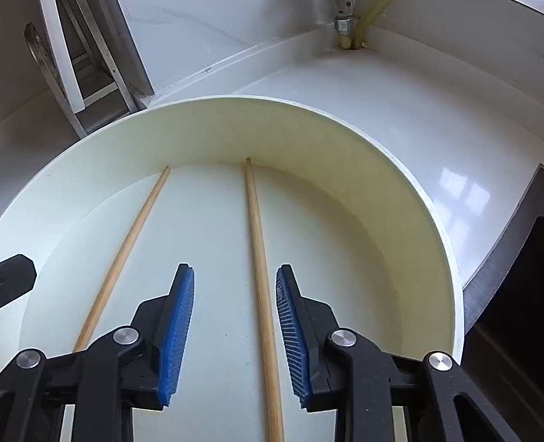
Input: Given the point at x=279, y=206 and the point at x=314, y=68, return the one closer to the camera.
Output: It looks like the point at x=279, y=206 is nearer.
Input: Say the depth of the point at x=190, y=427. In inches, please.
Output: Looks like 5.5 inches.
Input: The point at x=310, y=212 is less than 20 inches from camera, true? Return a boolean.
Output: true
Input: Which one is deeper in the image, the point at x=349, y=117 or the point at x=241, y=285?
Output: The point at x=349, y=117 is farther.
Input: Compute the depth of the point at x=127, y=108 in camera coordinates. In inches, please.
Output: About 13.8 inches.
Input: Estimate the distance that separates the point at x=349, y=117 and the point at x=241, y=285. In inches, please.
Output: It comes to 8.4 inches.
